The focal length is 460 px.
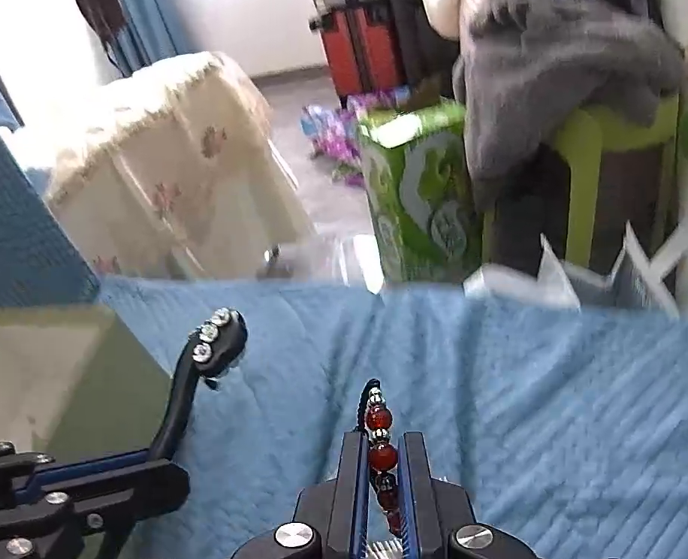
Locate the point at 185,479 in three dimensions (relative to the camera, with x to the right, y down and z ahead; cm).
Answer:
(-5.6, 6.7, 14.2)

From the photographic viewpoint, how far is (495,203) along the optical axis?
778 mm

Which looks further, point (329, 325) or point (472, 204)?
point (472, 204)

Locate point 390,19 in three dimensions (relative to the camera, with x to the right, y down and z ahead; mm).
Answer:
(135, -859, 1346)

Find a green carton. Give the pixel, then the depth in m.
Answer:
(418, 179), 0.770 m

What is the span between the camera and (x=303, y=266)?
1116 millimetres

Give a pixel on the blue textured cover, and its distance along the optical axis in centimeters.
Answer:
(644,465), 22.0 centimeters

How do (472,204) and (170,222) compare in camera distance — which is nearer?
(170,222)

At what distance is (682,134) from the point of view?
53.2cm

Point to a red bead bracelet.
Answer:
(381,427)

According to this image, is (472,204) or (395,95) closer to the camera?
(472,204)

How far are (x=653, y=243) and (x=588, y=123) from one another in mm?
320

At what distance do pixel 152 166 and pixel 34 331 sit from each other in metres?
0.372

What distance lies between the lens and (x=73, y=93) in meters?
1.981

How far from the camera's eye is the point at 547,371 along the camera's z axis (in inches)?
11.15

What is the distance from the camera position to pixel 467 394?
0.937ft

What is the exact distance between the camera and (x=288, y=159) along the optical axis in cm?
153.8

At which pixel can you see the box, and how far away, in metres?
(80,367), 0.232 metres

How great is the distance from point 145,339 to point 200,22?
7.636 ft

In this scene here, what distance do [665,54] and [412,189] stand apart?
1.538ft

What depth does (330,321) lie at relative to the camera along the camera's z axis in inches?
14.19
